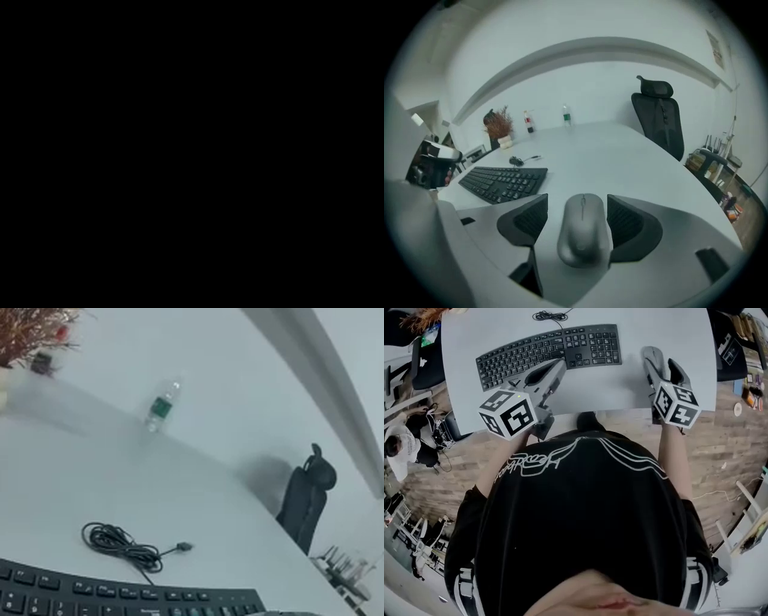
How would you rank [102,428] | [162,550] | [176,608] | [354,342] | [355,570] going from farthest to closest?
[355,570] → [354,342] → [102,428] → [162,550] → [176,608]

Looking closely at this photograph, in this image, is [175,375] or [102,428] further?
[175,375]

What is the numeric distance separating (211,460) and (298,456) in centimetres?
55.4

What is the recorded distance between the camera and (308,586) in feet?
1.17

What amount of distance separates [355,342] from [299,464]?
729mm

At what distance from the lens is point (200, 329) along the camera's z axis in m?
0.76

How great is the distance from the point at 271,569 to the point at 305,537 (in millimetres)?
730

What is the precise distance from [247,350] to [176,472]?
1.954 ft

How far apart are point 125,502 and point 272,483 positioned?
0.99m

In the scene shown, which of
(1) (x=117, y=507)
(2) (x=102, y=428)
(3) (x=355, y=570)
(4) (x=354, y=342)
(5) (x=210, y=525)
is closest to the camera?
(1) (x=117, y=507)

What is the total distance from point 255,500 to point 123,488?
55.7cm

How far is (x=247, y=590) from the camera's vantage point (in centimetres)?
24.4

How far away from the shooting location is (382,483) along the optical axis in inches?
57.20

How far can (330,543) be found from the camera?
1673 millimetres

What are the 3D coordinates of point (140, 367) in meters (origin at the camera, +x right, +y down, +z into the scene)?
(-0.194, -0.339, 0.784)

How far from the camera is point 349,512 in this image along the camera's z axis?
1538 mm

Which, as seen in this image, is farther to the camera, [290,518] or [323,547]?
[323,547]

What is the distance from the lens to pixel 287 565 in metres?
0.41

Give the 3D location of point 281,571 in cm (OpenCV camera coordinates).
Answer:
(17.9, 23.4, 36.7)

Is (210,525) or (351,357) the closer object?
(210,525)

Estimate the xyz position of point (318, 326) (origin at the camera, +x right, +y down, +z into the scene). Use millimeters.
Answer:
(437, -579, 684)

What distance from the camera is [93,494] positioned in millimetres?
316

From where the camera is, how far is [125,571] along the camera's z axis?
0.717 ft
